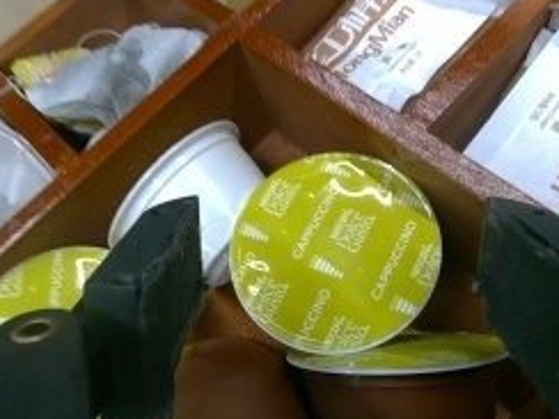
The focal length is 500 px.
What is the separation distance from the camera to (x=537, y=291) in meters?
0.072

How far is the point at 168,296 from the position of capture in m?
0.076

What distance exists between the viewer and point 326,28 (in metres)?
0.163

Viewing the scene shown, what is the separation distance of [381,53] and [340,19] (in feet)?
0.069

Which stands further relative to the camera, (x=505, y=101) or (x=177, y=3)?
(x=177, y=3)

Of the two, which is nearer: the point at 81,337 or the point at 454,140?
the point at 81,337

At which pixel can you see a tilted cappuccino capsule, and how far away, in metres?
(335, 253), 0.123 metres

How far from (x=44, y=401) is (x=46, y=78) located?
13.6cm

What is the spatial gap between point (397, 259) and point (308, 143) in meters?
0.061

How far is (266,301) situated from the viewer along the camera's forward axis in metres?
0.123

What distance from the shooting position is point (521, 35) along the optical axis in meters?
0.128

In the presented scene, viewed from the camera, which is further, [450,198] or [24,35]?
[24,35]

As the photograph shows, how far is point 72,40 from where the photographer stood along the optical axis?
7.00 inches

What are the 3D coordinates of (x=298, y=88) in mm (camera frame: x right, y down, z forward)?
(6, -34, 138)

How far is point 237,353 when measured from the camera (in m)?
0.118

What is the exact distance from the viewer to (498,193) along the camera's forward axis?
0.110m

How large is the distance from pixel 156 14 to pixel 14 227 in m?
0.088

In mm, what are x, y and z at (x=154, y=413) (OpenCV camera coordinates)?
(-18, 29, 72)
